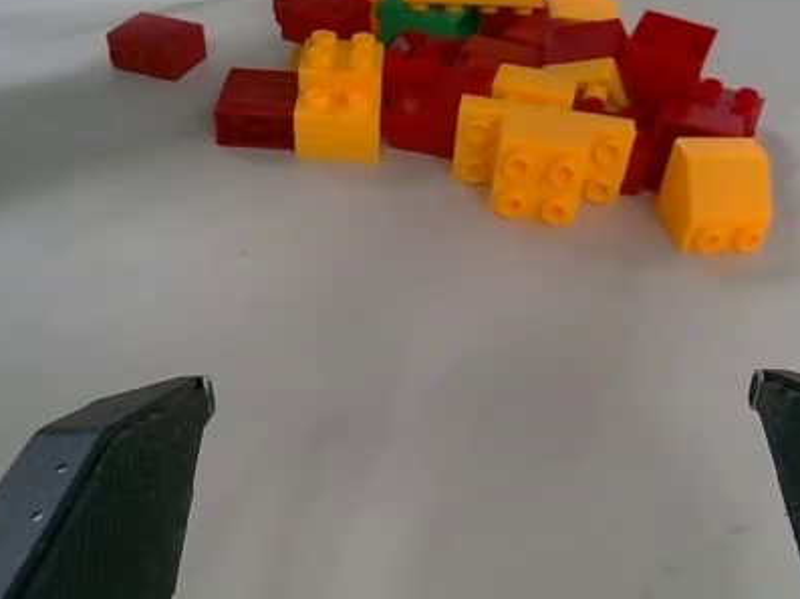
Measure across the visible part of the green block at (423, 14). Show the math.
Actual span ≈ 4.2 cm
Edge pixels: (380, 17), (478, 12)
Span in pixels = √((478 - 380)² + (17 - 12)²) = 98 px
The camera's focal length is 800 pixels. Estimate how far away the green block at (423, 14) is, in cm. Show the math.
Distance = focal length × actual span / span in pixels = 800 × 4.2 / 98 = 34.3 cm
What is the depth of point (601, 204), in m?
0.293
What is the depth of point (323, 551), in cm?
17.6
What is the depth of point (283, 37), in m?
0.342
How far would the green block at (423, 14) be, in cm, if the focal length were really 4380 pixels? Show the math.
Distance = focal length × actual span / span in pixels = 4380 × 4.2 / 98 = 187.7 cm
